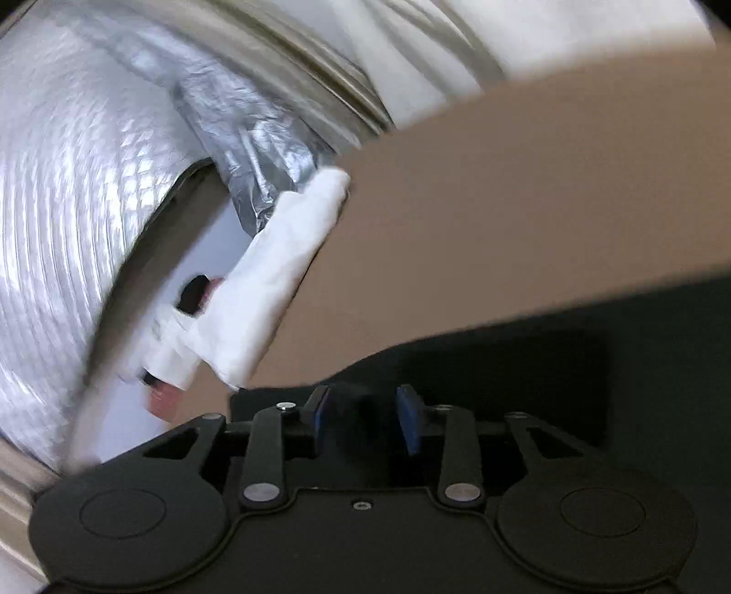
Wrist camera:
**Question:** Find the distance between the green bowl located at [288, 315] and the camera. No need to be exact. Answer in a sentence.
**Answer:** This image doesn't seem to have a green bowl in it.

**Question:** Need depth of point [186, 218] from the camera. No need to be exact. Tell me briefly.
**Answer:** Maybe 42 inches.

**Question:** Is a folded white cloth visible? Yes or no?
**Answer:** Yes

